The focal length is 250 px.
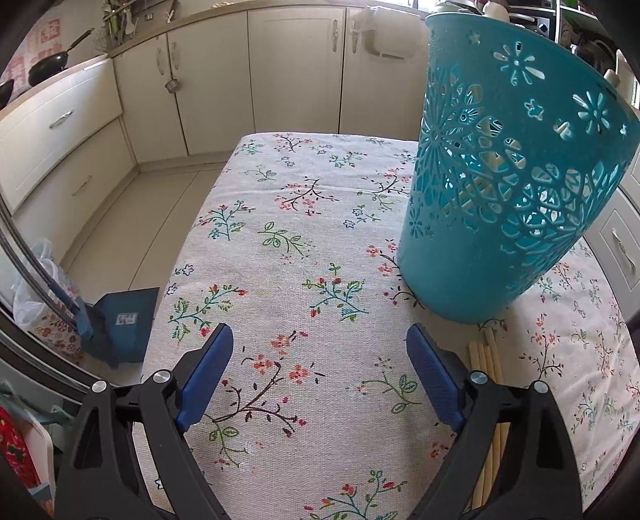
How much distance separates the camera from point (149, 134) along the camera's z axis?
0.889 meters

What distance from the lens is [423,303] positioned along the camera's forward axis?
0.152 m

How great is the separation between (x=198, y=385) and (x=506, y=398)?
0.106 meters

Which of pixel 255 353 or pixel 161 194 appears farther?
pixel 161 194

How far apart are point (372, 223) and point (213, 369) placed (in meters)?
0.159

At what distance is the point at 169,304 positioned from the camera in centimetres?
13.9

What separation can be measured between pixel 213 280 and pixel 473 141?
0.539 ft

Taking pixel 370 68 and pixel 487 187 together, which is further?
pixel 370 68

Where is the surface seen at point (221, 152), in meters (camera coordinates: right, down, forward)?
(-0.464, -0.514, 1.025)

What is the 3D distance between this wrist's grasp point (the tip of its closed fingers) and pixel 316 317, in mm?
13

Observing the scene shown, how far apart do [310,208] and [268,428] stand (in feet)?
0.546

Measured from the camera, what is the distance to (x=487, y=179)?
0.245 ft

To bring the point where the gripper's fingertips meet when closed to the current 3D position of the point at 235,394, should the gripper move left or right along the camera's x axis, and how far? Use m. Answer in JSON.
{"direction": "left", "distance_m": 0.043}

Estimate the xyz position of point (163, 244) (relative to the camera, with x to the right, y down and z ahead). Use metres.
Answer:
(-0.558, -0.058, 0.754)

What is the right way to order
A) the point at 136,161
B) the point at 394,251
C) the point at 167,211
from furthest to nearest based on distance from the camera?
the point at 136,161 → the point at 167,211 → the point at 394,251

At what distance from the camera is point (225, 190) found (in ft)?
0.712

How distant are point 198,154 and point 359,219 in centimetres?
114.1

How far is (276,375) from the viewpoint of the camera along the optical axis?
0.119 meters

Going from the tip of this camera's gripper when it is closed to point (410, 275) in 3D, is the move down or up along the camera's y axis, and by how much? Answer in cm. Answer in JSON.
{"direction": "up", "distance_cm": 2.5}

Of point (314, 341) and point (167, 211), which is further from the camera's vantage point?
point (167, 211)

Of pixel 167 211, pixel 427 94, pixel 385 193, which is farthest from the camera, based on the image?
pixel 167 211

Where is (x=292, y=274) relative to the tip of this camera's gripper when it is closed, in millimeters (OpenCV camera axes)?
(-17, -25, 31)

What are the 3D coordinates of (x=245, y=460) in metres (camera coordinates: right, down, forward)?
(-0.036, 0.098, 0.087)

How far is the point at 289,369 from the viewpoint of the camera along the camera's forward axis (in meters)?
0.122

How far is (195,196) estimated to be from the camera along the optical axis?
3.033 feet

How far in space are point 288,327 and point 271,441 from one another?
0.066 meters

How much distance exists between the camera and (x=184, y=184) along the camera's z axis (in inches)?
38.71
